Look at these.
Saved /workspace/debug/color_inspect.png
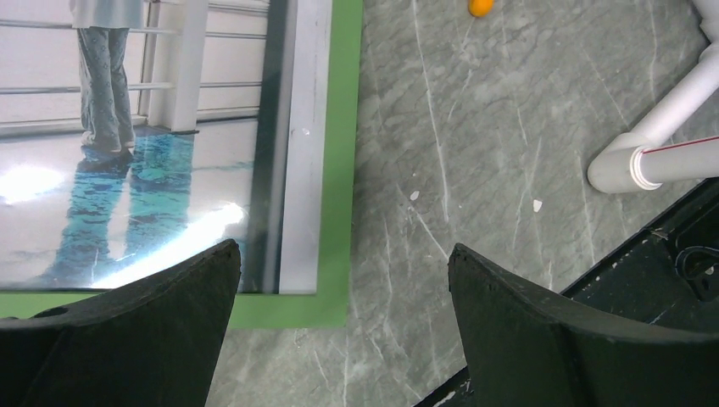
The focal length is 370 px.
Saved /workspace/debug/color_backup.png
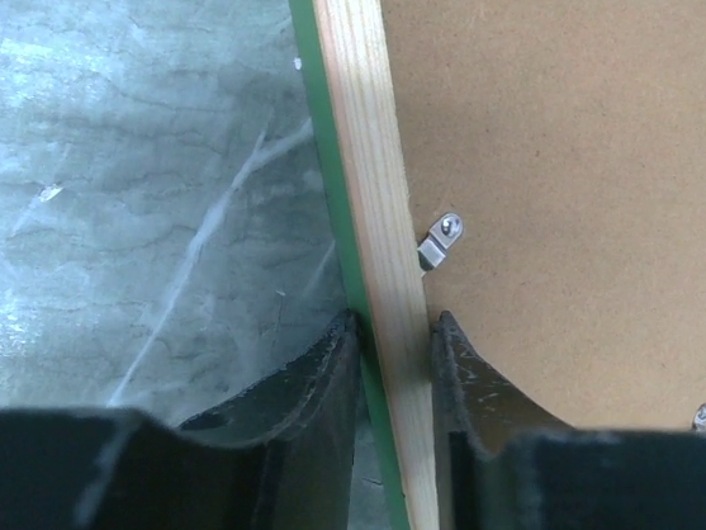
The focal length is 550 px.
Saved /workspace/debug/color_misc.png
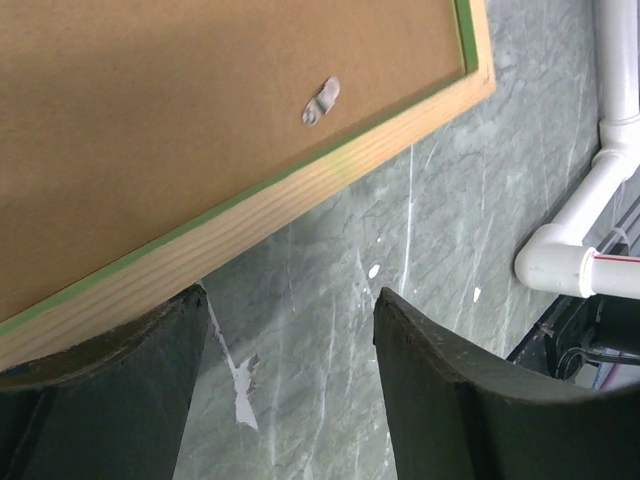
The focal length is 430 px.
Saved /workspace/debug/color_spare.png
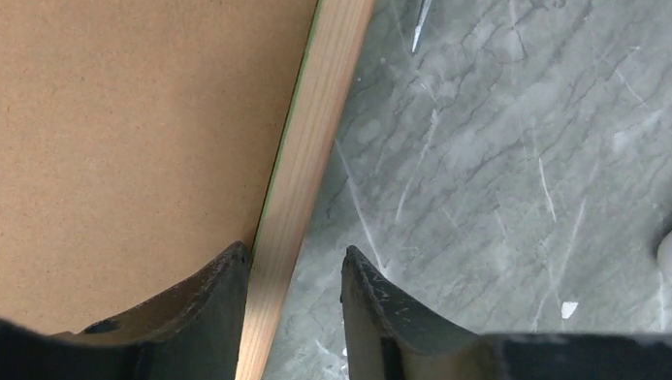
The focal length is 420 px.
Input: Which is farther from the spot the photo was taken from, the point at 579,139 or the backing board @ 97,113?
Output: point at 579,139
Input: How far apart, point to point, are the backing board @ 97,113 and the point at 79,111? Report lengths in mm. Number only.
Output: 5
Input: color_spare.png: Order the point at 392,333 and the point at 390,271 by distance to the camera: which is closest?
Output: point at 392,333
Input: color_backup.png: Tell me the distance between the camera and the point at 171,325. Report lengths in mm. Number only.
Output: 139
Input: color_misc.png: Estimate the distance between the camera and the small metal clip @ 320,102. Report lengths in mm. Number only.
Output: 166
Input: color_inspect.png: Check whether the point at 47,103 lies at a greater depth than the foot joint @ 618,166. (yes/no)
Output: no
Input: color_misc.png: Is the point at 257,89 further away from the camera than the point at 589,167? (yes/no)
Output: no
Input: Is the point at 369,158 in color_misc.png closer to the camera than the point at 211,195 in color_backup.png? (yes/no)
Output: no
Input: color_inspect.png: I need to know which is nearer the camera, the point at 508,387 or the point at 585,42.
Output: point at 508,387
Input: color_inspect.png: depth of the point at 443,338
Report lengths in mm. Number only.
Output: 277
